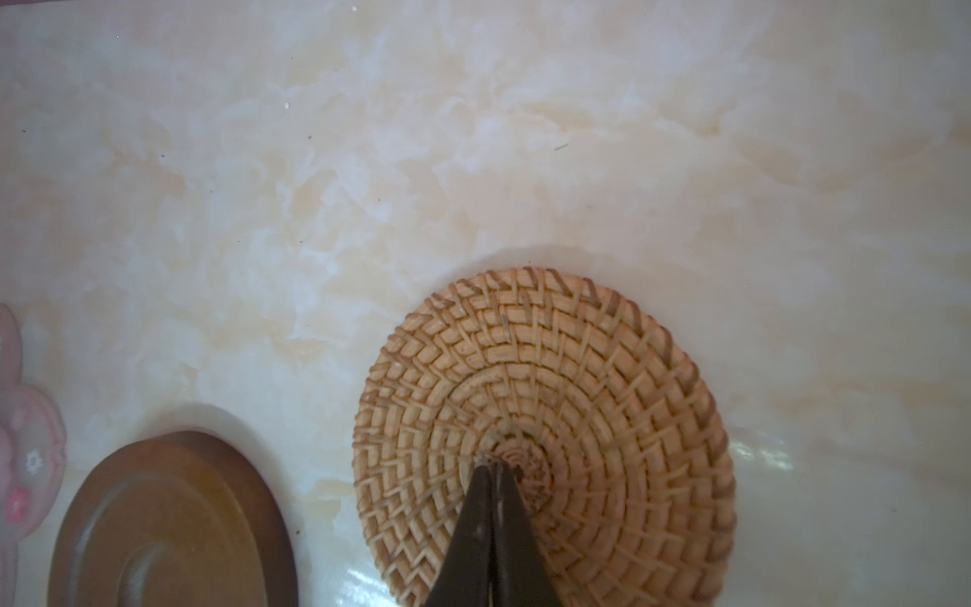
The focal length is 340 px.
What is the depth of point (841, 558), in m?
0.08
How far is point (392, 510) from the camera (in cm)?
10.4
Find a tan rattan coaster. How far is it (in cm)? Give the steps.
Pixel: (531, 370)
Endpoints: (354, 435), (727, 438)
Apparent size = √((727 - 354)² + (438 - 435)²) = 373 px
Physical size ≈ 10.5 cm
Depth = focal length · physical size / apparent size = 340 · 10.5 / 373 = 9.6 cm
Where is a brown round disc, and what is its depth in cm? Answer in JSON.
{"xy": [173, 532], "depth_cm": 12.4}
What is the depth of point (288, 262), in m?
0.13
